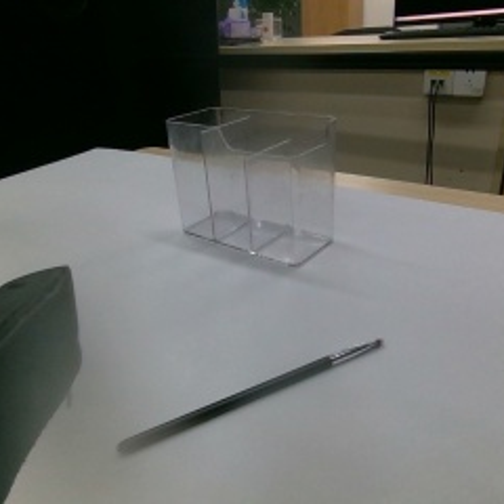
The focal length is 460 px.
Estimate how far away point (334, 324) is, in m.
0.279
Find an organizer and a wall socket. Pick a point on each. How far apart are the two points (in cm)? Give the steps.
Organizer: pixel (253, 156), depth ≈ 32.1 cm
Wall socket: pixel (463, 82), depth ≈ 134.3 cm
Difference in the image plane ≈ 74.8 cm
Depth difference = 134.3 - 32.1 = 102.2 cm
Distance = sqrt(difference in the image plane^2 + depth difference^2) = sqrt(74.8^2 + 102.2^2) = 126.6 cm
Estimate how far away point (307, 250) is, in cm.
34.8
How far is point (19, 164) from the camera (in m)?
1.072
